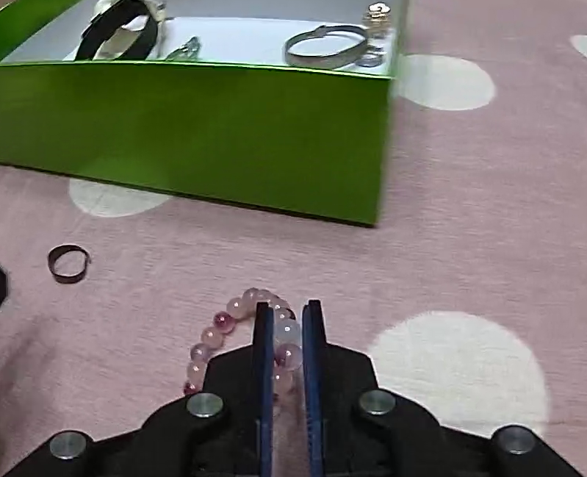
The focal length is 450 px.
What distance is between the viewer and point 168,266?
19.0cm

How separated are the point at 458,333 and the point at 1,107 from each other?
246mm

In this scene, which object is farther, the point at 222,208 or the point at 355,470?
the point at 222,208

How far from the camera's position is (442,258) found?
7.30 inches

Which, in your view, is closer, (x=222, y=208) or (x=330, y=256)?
(x=330, y=256)

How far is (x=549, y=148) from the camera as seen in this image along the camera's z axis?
22.6 cm

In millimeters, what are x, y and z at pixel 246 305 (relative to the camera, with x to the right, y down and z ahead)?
(-18, 26, 175)

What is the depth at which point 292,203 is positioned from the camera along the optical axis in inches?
7.78

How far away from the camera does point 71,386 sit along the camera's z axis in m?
0.155

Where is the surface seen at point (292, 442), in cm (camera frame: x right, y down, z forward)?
(0.0, 6.8, 14.1)

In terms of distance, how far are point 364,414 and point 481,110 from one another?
228 millimetres

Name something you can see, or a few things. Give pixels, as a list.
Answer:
- pink bead bracelet (217, 335)

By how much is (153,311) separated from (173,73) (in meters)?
0.094

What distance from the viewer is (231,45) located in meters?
0.308

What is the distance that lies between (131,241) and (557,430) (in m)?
0.195

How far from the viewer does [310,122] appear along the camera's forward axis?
0.161 m

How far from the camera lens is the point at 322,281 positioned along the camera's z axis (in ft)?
0.597

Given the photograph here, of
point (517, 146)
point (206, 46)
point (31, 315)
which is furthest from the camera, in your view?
point (206, 46)
